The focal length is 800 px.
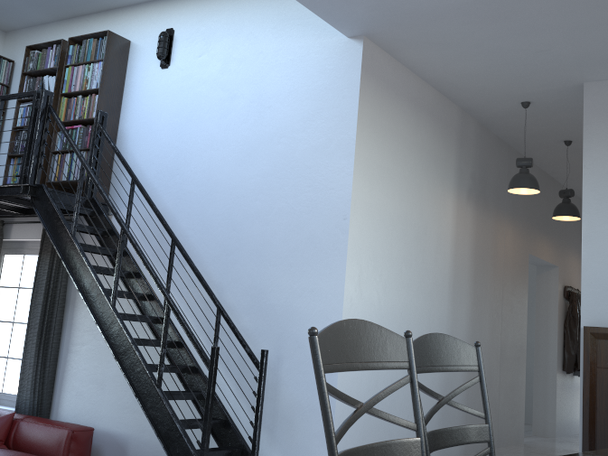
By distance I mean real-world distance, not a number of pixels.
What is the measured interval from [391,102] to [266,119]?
1048 millimetres

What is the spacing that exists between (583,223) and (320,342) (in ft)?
18.5

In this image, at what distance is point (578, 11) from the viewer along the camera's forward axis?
5.43m

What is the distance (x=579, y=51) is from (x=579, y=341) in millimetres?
5541

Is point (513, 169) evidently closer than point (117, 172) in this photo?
No

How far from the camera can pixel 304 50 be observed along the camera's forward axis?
651 cm

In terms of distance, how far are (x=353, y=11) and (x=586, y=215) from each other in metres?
2.63

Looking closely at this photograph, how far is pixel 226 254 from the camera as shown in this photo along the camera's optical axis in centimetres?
660

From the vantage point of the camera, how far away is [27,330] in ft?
24.9

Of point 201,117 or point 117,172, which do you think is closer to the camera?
point 201,117

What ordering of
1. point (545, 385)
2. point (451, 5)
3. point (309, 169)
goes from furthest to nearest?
point (545, 385) > point (309, 169) > point (451, 5)

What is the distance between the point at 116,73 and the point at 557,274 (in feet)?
20.7

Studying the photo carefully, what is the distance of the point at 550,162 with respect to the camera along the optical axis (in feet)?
31.9

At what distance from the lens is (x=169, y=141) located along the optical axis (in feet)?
23.5

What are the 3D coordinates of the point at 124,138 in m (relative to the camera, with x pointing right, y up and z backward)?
(-1.68, 0.84, -7.51)

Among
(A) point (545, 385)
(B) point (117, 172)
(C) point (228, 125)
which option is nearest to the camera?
(C) point (228, 125)

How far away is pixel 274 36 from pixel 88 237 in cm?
258

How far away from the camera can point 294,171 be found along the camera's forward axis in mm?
6366

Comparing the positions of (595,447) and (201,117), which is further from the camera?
(201,117)

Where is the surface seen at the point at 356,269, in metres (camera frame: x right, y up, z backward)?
(0.40, -0.31, -6.08)

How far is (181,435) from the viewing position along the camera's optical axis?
5451mm

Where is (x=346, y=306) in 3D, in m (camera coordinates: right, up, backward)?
(0.31, -0.58, -5.96)

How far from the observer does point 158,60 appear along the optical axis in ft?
24.4
